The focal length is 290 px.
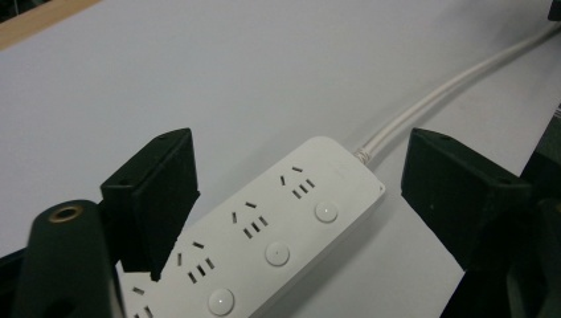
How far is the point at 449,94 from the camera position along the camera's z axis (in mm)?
285

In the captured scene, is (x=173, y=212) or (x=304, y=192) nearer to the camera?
(x=173, y=212)

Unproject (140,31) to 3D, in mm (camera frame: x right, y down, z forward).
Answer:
(-178, -163, 362)

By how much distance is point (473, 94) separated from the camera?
0.28 m

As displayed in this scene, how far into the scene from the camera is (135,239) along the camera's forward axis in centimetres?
7.4

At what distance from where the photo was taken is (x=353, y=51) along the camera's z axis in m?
0.32

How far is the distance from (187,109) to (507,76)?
0.33 meters

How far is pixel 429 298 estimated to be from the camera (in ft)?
0.63

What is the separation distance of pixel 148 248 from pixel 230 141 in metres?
0.19

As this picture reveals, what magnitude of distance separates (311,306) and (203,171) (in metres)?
0.14

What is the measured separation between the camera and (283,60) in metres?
0.32

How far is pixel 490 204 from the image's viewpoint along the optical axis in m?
0.07

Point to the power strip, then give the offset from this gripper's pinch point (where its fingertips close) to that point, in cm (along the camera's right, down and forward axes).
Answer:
[278, 232], offset (-0.6, 5.2, 8.0)

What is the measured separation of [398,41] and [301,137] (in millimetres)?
178

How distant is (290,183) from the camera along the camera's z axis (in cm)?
20.6

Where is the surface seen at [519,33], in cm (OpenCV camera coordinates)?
(27.5, -14.5, 32.9)

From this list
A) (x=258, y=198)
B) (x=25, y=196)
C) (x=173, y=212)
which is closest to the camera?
(x=173, y=212)
